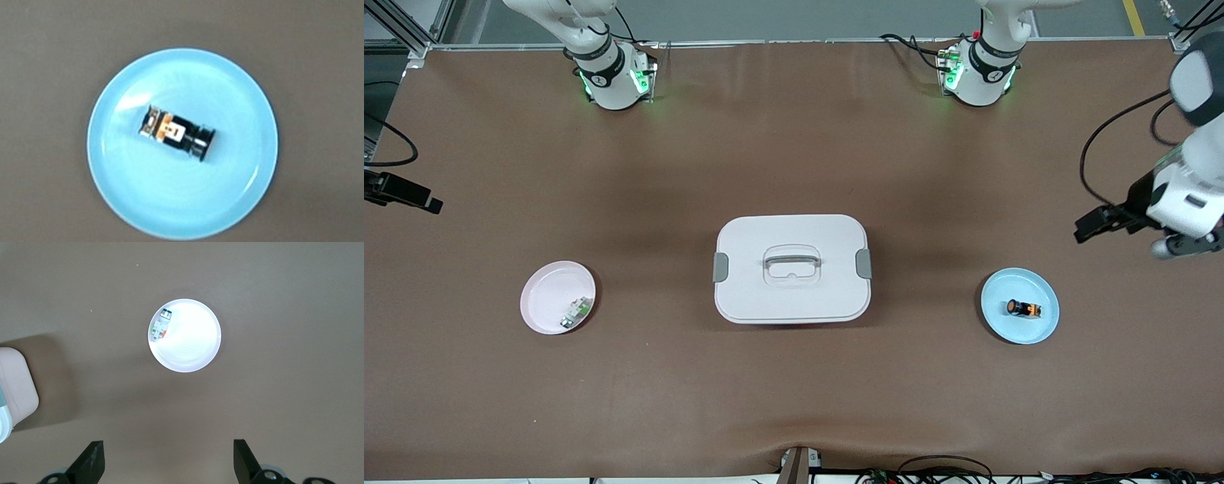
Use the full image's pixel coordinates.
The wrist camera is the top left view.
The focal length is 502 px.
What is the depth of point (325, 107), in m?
0.498
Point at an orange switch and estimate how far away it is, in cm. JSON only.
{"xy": [178, 133], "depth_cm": 47.1}
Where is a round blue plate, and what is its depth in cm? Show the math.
Pixel: (183, 198)
Edge pixels: (87, 144), (278, 144)
Span in the image = 278 − 87 = 191 px
Physical span ≈ 18.7 cm
Depth = focal length × physical span / span in the image = 502 × 18.7 / 191 = 49.1 cm
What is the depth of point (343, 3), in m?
0.487
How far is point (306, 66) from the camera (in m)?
0.494
